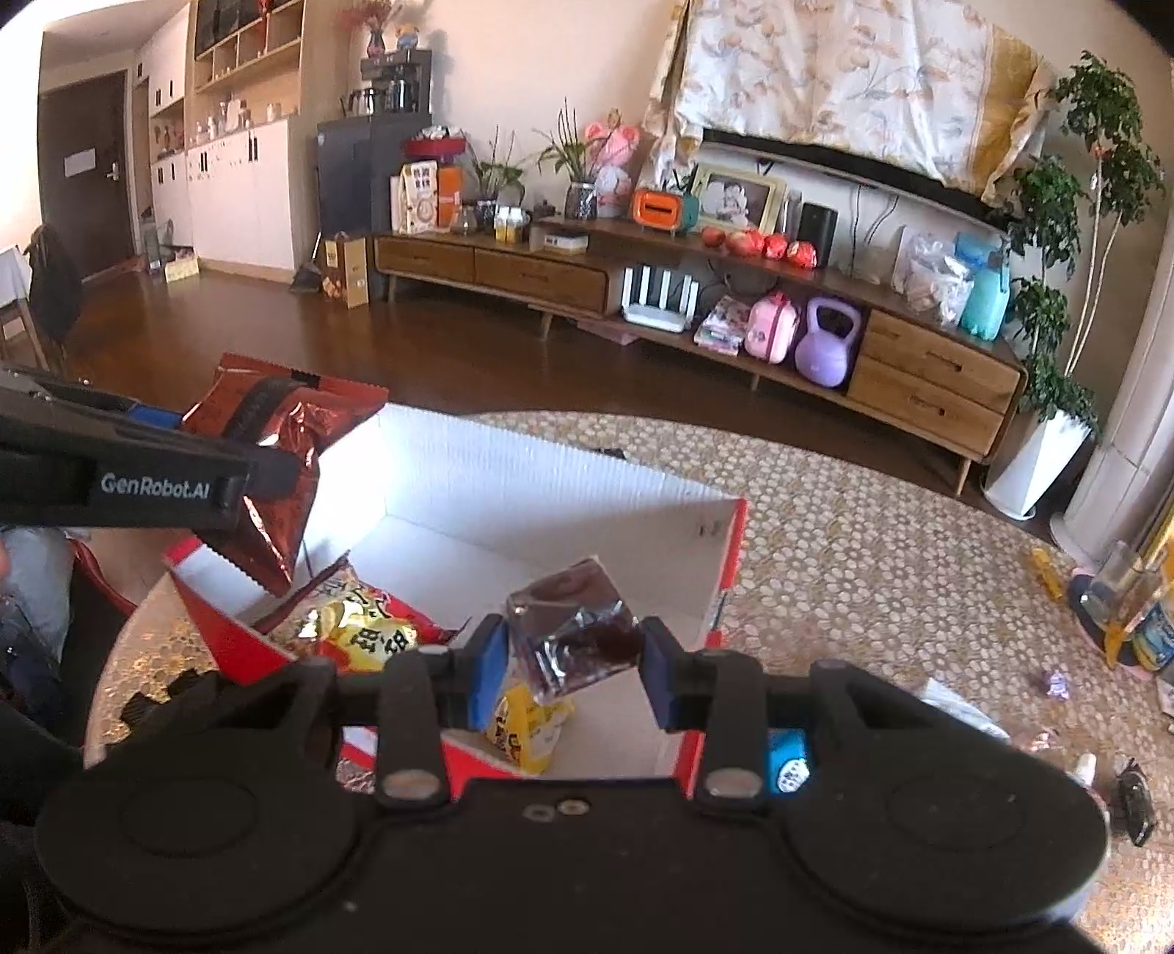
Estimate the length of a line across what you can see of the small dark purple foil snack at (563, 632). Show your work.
Physical size ≈ 3.0 cm
Edges: (515, 654), (626, 605)
Size in the image = √((626 − 515)² + (654 − 605)²) = 121 px
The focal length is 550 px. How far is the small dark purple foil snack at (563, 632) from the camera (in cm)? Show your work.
Distance = focal length × physical size ÷ size in the image = 550 × 3.0 ÷ 121 = 13.6 cm
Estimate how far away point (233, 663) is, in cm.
25.1
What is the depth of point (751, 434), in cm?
157.8
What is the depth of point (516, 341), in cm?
202.2
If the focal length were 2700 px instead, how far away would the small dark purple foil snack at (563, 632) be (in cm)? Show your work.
Distance = focal length × physical size ÷ size in the image = 2700 × 3.0 ÷ 121 = 66.9 cm
